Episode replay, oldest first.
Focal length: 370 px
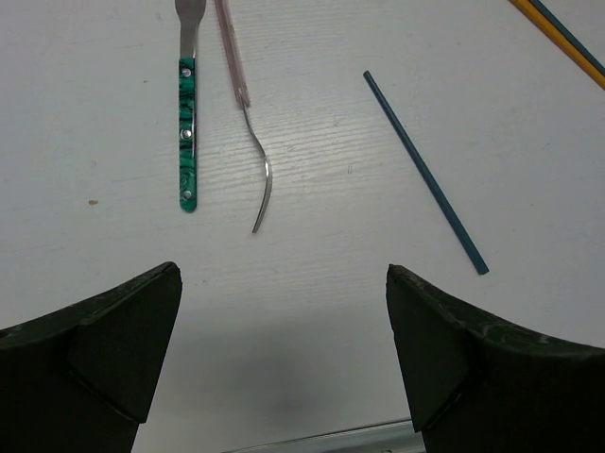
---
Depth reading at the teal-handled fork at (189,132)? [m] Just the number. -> 0.277
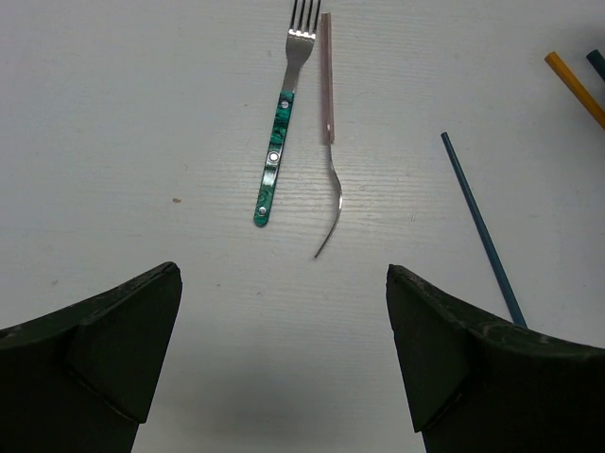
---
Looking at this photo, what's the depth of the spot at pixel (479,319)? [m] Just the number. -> 0.088
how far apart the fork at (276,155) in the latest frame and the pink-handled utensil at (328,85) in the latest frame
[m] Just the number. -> 0.080
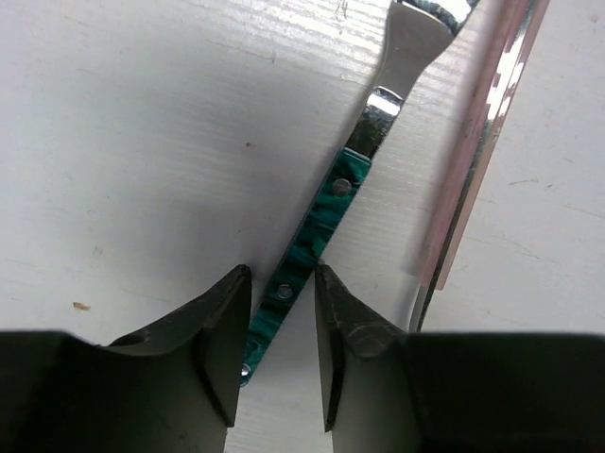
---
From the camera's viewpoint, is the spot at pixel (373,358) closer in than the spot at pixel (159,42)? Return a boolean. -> true
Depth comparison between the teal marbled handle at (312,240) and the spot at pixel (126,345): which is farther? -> teal marbled handle at (312,240)
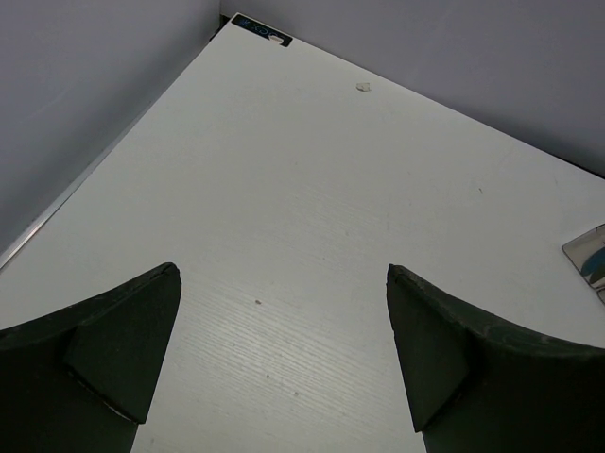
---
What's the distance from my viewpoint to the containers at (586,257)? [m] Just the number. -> 0.563
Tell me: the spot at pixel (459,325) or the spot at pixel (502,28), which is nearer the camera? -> spot at pixel (459,325)
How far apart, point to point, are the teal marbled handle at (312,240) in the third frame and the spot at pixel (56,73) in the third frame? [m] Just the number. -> 0.102
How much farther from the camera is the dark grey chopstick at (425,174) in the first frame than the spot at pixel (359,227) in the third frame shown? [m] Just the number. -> 0.151
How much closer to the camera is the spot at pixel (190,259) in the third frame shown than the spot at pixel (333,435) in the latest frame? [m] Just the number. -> 0.222
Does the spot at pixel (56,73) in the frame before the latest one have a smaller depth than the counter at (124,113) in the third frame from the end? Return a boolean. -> true
